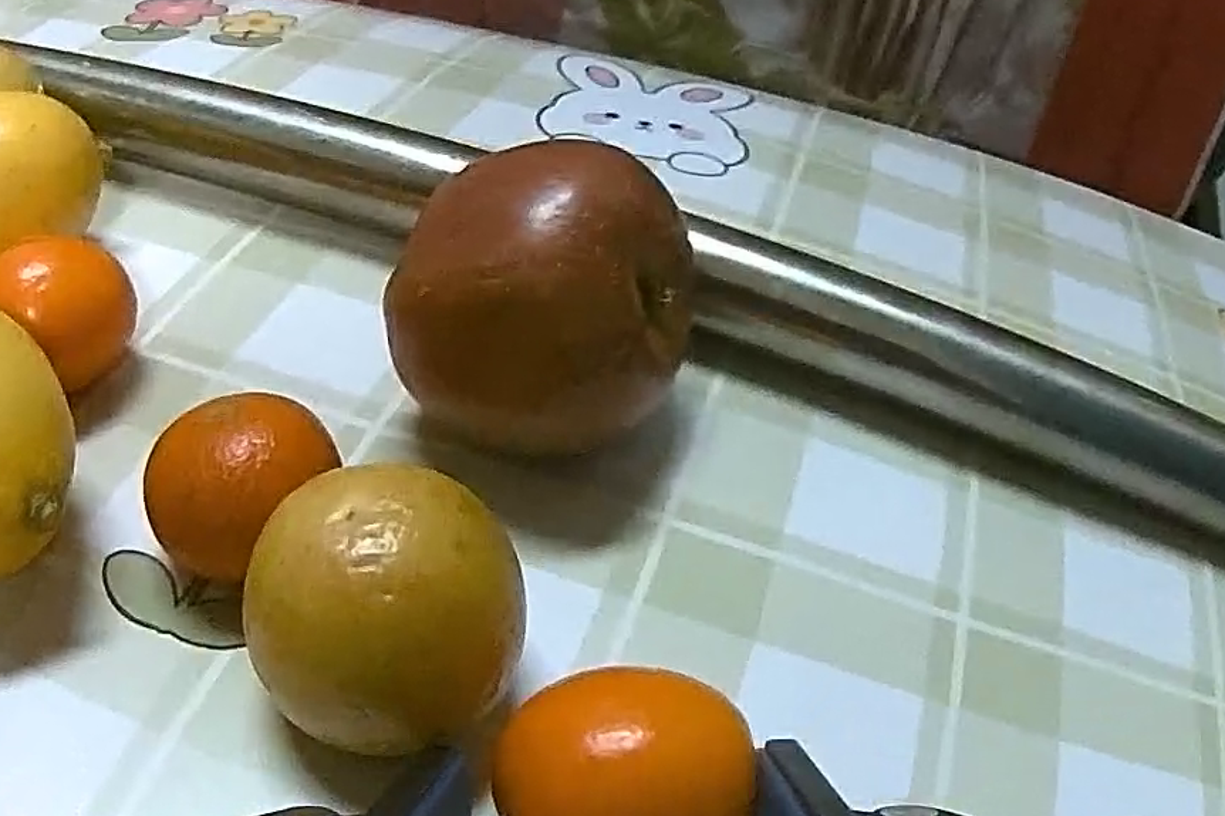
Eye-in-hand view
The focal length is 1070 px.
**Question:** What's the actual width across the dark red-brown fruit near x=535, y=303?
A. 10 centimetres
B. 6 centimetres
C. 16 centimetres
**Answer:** B

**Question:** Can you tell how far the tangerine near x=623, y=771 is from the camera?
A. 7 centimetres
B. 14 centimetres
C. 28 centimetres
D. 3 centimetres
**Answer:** B

